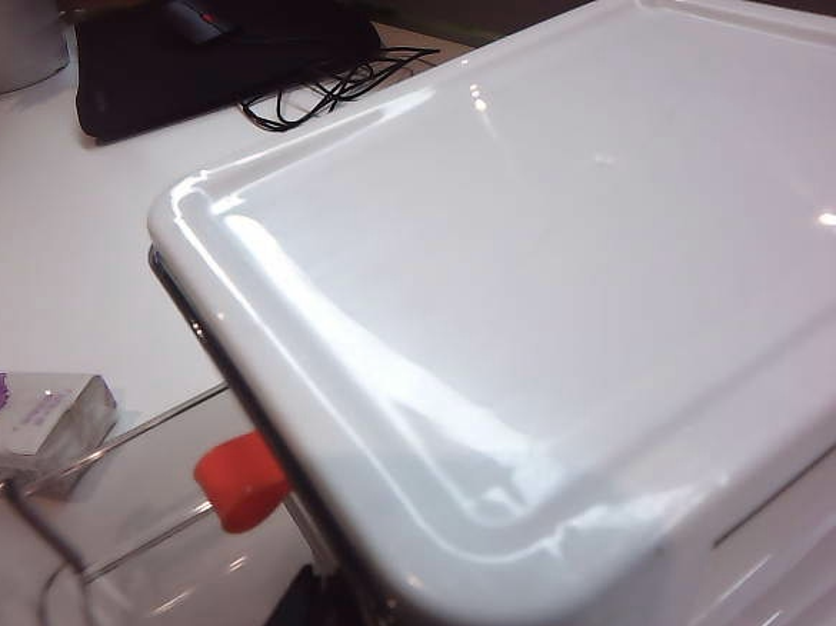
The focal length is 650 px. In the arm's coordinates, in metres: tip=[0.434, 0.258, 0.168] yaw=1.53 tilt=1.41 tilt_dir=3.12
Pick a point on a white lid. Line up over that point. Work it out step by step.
White lid: pixel (519, 299)
Where the gripper would land: (326, 593)
Gap right in the picture ~ 0.034 m
Gap up in the picture ~ 0.037 m
Picture right, in the arm's axes = (cos(yaw), sin(yaw)) = (cos(1.53), sin(1.53)) = (0.041, 0.999)
Picture up, in the arm's axes = (-sin(yaw), cos(yaw)) = (-0.999, 0.041)
Move = gap right * picture right + gap up * picture up = 0.034 * (0.041, 0.999) + 0.037 * (-0.999, 0.041) = (-0.036, 0.035) m
Goal = tip + move = (0.434, 0.258) + (-0.036, 0.035) = (0.398, 0.293) m
Distance to move = sqrt((-0.036)**2 + 0.035**2) = 0.050 m
Lined up before the move (within 0.02 m)? 0.050 >= 0.02, so no
